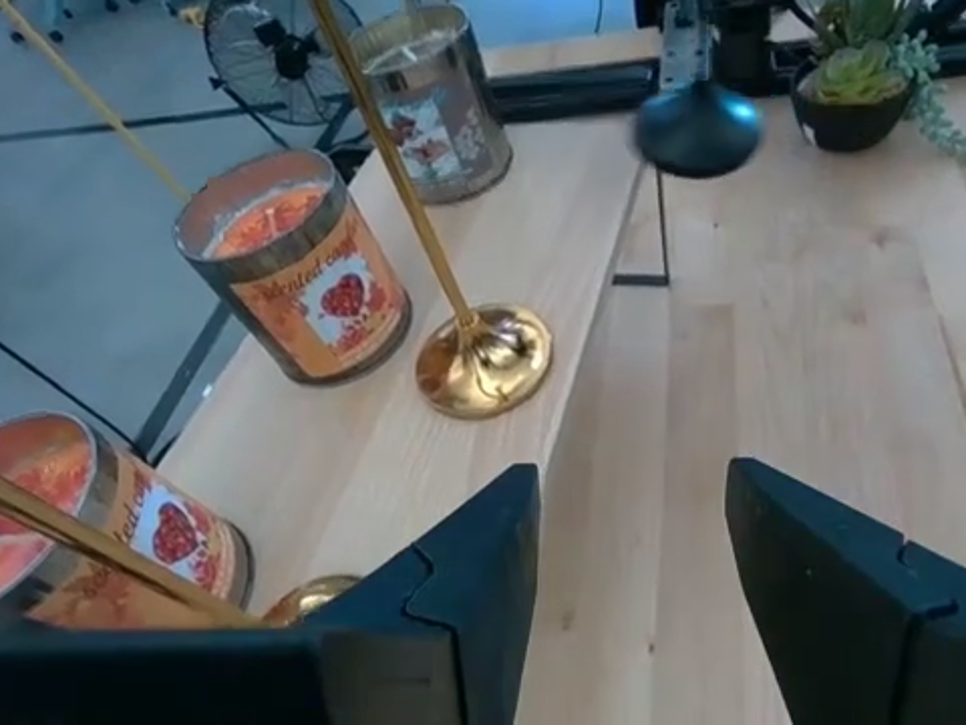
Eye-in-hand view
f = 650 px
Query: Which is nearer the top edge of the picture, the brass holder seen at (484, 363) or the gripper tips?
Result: The brass holder seen at (484, 363) is closer to the top edge than the gripper tips.
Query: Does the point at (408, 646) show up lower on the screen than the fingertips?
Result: Yes.
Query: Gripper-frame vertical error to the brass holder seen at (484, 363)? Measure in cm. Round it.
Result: Move the gripper 4 cm down.
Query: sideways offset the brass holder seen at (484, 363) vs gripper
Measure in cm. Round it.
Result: That's 5 cm left.
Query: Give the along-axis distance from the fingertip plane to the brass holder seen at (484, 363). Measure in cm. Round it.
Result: About 18 cm, forward only.
